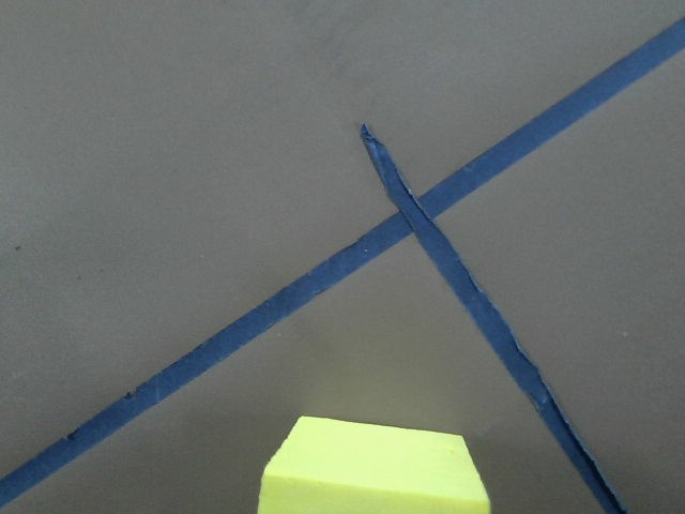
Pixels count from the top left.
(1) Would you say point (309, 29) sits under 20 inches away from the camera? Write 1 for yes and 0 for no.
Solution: 1
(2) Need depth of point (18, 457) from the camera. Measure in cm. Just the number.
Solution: 20.0
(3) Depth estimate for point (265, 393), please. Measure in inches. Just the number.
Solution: 7.5
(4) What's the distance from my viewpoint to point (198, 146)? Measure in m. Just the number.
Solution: 0.198
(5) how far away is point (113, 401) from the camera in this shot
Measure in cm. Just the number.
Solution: 19.8
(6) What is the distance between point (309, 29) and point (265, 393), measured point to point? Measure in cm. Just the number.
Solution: 14.3
